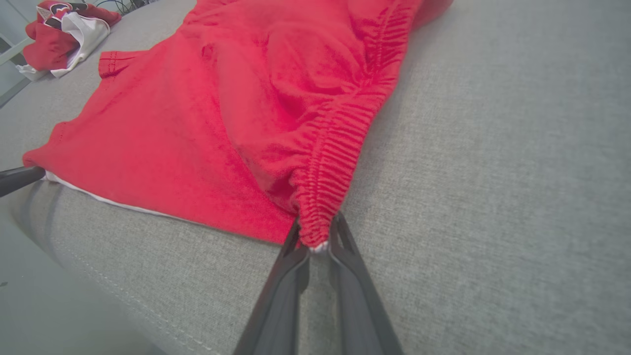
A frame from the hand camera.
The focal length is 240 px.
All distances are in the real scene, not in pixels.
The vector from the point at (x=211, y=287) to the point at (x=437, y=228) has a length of 108 mm.
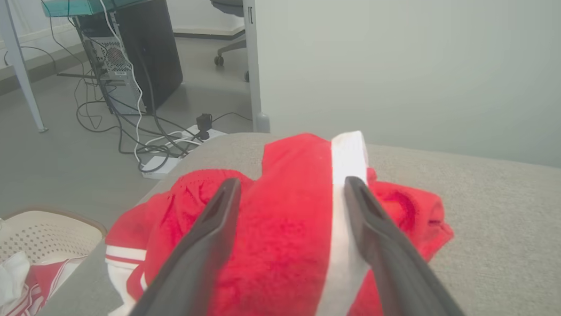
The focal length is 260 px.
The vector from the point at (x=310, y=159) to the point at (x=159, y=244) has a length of 103 mm.
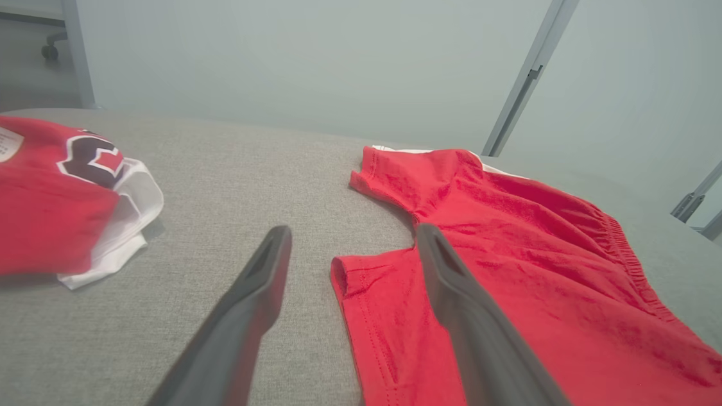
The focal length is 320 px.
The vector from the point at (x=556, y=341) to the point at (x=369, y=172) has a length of 224 mm.
